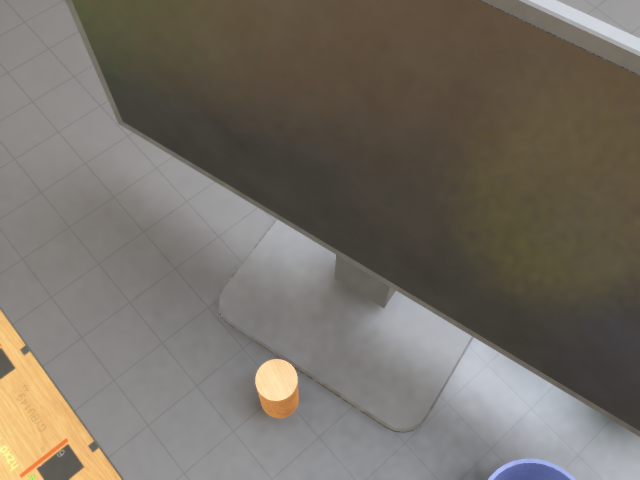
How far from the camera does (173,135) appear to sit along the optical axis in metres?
0.564

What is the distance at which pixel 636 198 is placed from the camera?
1.007ft

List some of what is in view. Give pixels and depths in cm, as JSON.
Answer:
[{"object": "cylinder", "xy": [277, 388], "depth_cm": 53.3}]

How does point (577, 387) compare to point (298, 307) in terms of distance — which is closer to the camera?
point (577, 387)

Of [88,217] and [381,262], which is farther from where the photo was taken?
[88,217]

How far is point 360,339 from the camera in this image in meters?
0.612

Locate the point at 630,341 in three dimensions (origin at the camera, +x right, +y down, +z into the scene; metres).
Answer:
(0.186, 0.061, 0.405)

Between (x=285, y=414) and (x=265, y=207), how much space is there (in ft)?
0.586

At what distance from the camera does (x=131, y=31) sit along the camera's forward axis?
462 mm

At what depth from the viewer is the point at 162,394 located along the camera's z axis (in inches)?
23.55

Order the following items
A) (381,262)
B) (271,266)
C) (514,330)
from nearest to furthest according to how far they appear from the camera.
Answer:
(514,330) < (381,262) < (271,266)

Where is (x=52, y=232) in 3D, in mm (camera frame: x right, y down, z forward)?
(-264, -7, 666)

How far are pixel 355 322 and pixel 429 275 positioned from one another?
0.144 metres

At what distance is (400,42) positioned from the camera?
0.316m

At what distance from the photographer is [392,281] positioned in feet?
1.770

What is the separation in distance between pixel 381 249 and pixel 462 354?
6.44 inches

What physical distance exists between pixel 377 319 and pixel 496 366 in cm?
11.6

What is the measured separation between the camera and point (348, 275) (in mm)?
612
